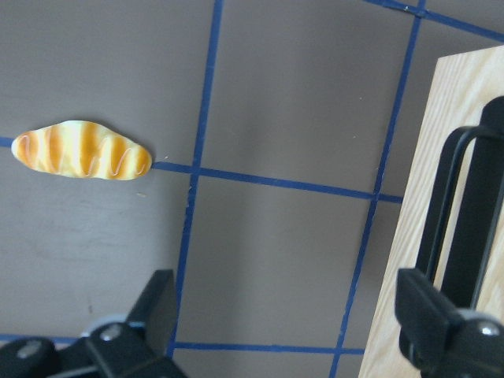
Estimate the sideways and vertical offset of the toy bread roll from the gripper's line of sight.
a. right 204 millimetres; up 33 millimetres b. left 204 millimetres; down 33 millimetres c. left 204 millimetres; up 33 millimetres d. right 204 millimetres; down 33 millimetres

c. left 204 millimetres; up 33 millimetres

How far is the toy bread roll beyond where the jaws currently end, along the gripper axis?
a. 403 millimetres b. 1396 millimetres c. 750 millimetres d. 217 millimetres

d. 217 millimetres

